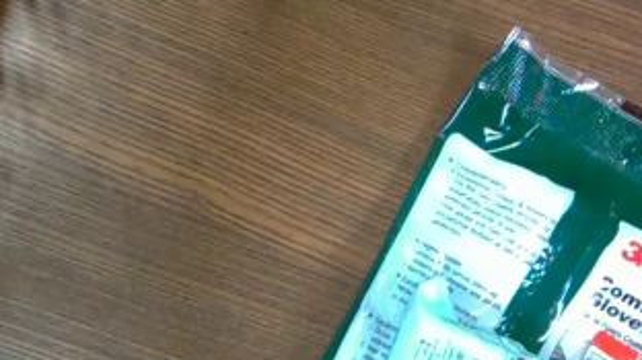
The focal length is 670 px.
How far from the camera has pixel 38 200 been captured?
252mm

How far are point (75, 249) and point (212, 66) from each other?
3.62 inches

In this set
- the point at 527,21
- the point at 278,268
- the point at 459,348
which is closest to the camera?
the point at 459,348

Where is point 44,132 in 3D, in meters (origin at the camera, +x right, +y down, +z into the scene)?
(-0.110, -0.019, 0.253)

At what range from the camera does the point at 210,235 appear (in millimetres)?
264

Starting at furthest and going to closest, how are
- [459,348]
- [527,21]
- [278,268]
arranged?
[527,21] → [278,268] → [459,348]

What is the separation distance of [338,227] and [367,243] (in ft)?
0.044

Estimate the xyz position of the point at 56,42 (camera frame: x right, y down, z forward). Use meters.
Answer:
(-0.106, -0.056, 0.256)

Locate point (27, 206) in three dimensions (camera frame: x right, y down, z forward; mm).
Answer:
(-117, 11, 251)

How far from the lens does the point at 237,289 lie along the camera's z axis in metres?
0.265

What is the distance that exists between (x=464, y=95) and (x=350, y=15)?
5.6 cm

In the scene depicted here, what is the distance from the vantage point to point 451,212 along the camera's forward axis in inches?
10.65

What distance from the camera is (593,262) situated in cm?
27.6

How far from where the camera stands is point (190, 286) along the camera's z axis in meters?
0.261

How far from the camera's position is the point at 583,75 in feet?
0.969

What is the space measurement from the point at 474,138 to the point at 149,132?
0.128 meters

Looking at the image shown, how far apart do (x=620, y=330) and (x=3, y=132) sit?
25.2 centimetres

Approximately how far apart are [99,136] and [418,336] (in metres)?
0.143

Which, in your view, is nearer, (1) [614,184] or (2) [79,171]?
(2) [79,171]

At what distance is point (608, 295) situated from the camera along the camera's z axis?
0.905ft

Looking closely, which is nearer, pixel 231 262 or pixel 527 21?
pixel 231 262

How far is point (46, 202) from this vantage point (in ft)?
0.827

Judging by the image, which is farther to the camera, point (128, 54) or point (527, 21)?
point (527, 21)
